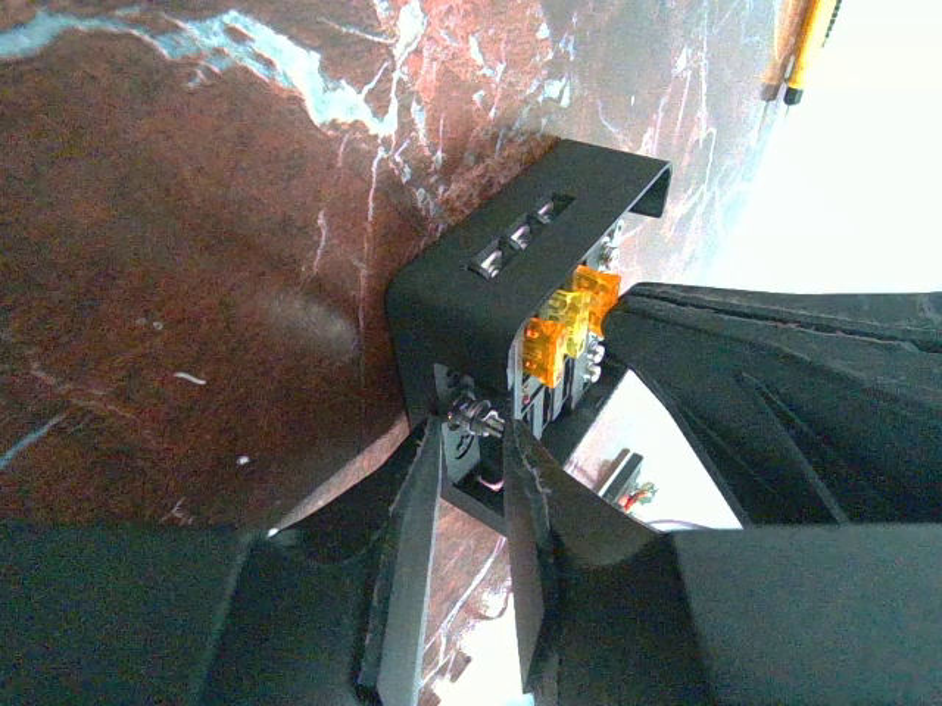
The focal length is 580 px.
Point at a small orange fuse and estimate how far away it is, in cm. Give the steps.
Pixel: (545, 337)
Edges: (540, 379), (548, 320)
Span in pixels = sqrt((548 - 540)^2 + (379 - 320)^2) = 60 px
Actual span ≈ 1.5 cm
Depth = focal length * actual span / span in pixels = 580 * 1.5 / 60 = 14.5 cm
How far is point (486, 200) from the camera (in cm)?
14.6
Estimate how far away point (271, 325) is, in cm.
10.1
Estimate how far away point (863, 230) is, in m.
0.541
